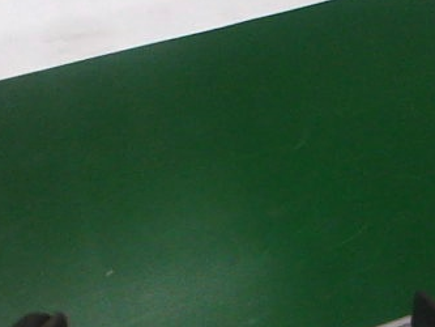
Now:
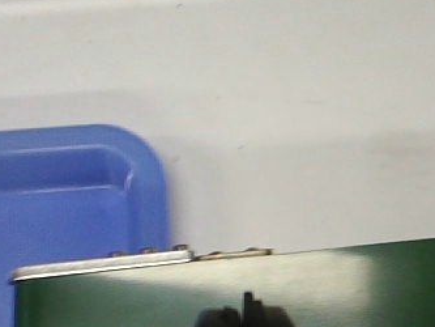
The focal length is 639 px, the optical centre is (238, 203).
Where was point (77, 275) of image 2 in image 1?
out of view
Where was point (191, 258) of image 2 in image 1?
out of view
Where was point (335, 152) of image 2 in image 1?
[8, 46]
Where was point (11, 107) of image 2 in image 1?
out of view
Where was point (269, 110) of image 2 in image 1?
out of view
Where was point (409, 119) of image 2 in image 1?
[77, 7]
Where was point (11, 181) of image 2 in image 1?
out of view
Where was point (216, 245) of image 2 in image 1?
out of view
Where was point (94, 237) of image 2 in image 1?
out of view
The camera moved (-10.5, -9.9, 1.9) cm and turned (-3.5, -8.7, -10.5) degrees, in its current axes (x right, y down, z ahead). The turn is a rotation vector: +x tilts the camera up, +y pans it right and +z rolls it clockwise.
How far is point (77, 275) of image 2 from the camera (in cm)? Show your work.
Match in image 1: out of view, so can't triangulate
Depth by eye ~ 26.8 cm
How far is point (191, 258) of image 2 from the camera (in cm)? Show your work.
Match in image 1: out of view, so can't triangulate
Depth by eye ~ 27.0 cm
